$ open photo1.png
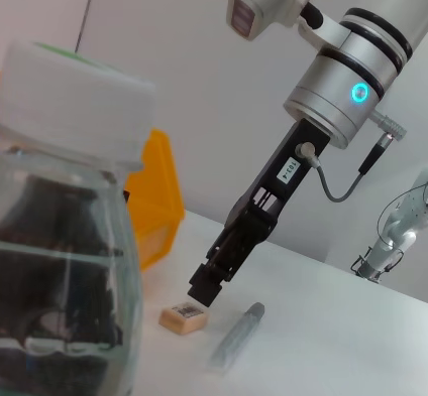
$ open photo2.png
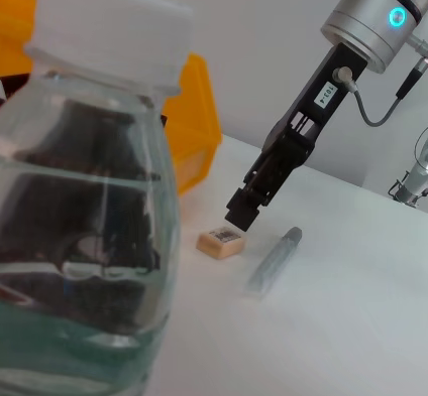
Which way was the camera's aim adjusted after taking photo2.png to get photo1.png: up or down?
up
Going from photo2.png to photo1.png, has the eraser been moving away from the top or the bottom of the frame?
the top
